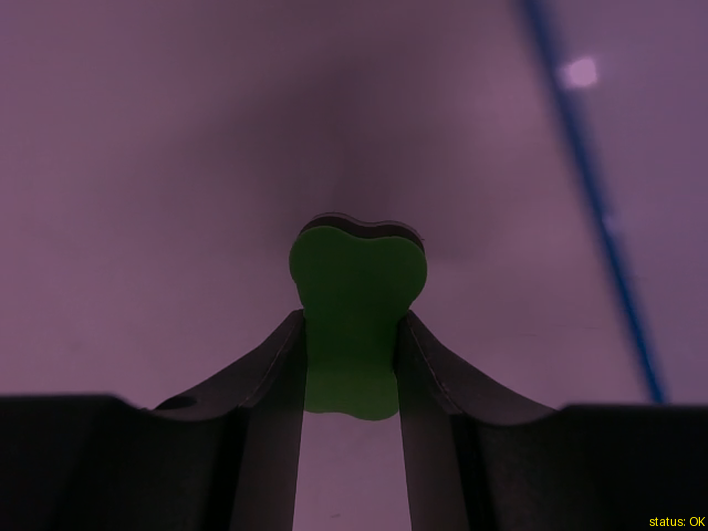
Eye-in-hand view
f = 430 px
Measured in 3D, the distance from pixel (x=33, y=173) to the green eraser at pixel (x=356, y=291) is 15.6 cm.
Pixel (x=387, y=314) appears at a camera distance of 14.4 cm.
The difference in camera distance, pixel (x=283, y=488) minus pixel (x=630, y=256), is -6.8 cm.
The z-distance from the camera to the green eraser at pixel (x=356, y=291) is 14.0 cm.
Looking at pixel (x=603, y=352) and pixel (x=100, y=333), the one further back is pixel (x=100, y=333).
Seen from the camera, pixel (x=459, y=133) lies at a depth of 15.7 cm.
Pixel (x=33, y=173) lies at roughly 18.6 cm from the camera.
